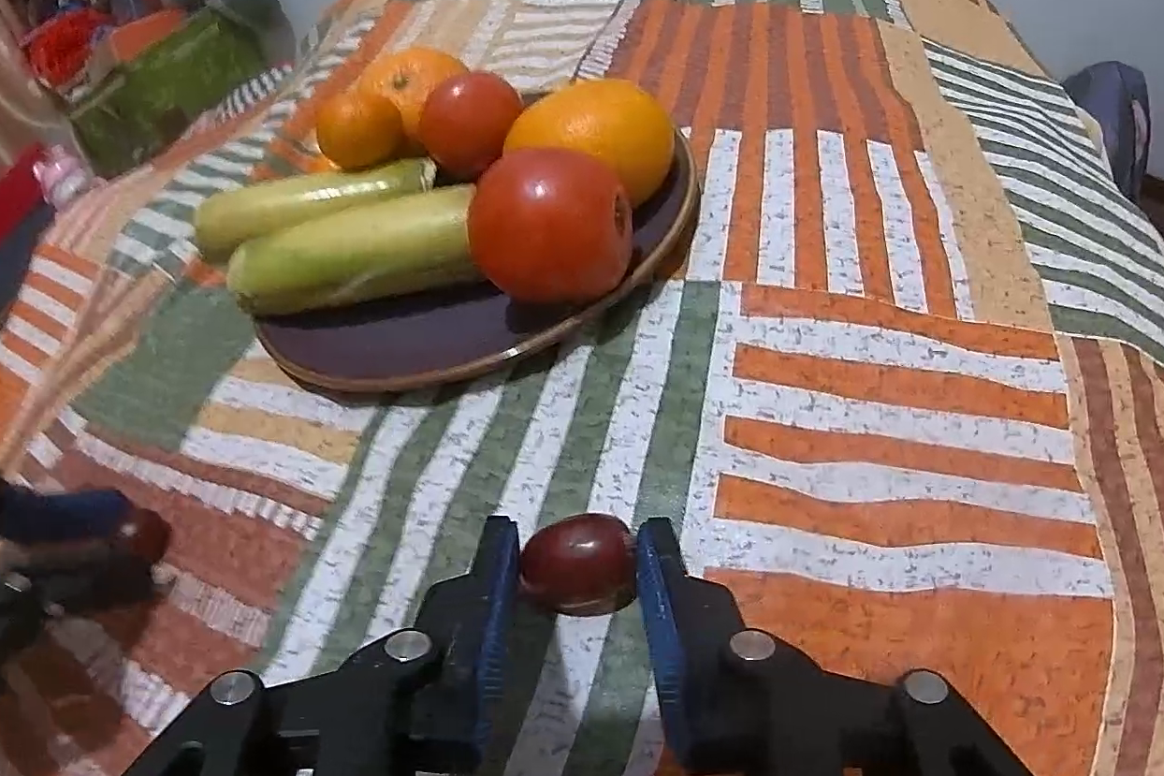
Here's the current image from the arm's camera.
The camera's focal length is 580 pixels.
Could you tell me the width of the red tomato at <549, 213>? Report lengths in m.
Around 0.047 m, I'd say.
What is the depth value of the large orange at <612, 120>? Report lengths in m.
Looks like 0.183 m.
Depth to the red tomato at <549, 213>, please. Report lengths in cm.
That's 14.9 cm.
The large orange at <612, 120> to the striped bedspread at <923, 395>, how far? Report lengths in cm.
About 13.5 cm apart.
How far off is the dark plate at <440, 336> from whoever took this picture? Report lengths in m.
0.196 m, roughly.
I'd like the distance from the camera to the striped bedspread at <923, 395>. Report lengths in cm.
It's roughly 14.8 cm from the lens.
